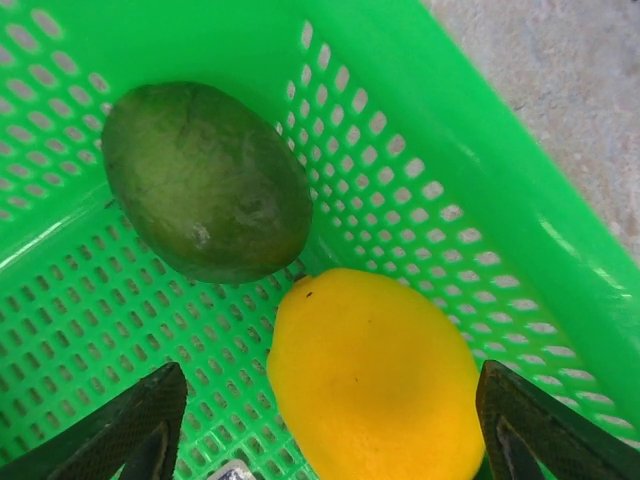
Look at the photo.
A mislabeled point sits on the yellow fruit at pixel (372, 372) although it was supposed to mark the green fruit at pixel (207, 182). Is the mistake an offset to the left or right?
right
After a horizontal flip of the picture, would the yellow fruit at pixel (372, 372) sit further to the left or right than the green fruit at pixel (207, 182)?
left
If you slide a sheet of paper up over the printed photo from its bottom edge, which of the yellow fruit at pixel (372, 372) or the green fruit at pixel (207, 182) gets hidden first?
the yellow fruit
